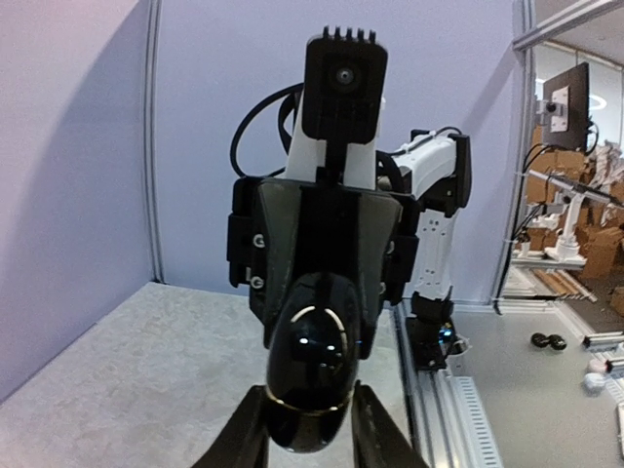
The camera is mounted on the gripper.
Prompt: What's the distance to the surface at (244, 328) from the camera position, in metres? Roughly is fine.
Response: 0.74 metres

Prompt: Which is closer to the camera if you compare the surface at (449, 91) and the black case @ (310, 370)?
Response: the black case @ (310, 370)

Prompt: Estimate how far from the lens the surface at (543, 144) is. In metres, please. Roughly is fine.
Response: 0.75 metres

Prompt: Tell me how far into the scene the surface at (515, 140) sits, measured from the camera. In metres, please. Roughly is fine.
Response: 0.73 metres

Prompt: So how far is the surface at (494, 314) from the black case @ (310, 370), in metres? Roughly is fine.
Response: 0.92 metres

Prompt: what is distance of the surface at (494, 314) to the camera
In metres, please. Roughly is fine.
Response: 0.80 metres

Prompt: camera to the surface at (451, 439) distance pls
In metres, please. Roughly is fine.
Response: 0.42 metres

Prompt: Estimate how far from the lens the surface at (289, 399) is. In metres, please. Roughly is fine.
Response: 0.07 metres

